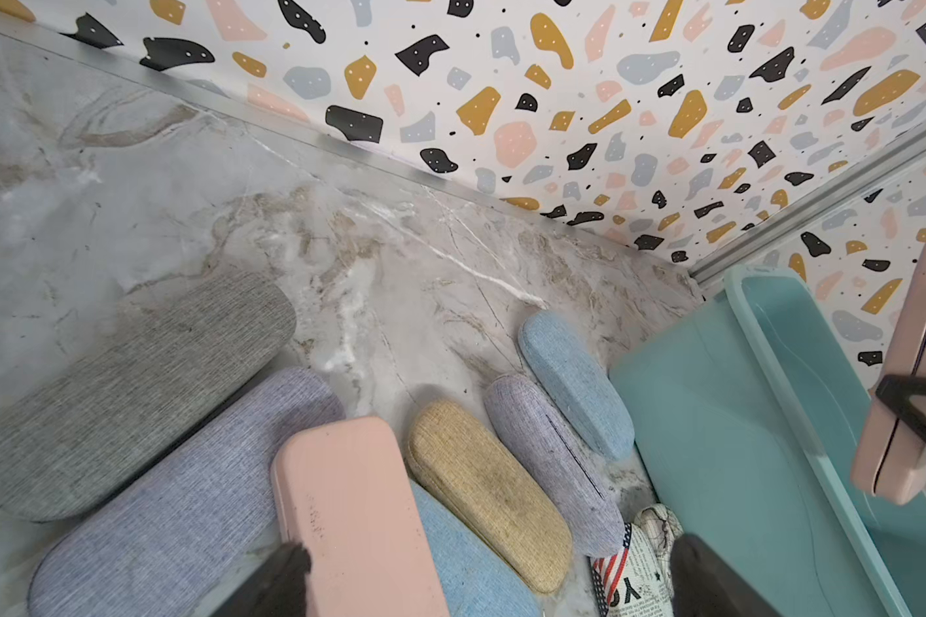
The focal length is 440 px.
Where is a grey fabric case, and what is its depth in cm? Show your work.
Position in the image: (77, 438)
Endpoints: (103, 350), (169, 448)
Size in pixels = sqrt((169 - 103)^2 + (448 - 350)^2) = 118 px
Real size: about 5.7 cm
Distance = focal length * real size / size in pixels = 440 * 5.7 / 118 = 21.3 cm
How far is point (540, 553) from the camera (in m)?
0.326
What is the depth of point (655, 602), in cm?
36.2
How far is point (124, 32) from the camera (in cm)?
33.3
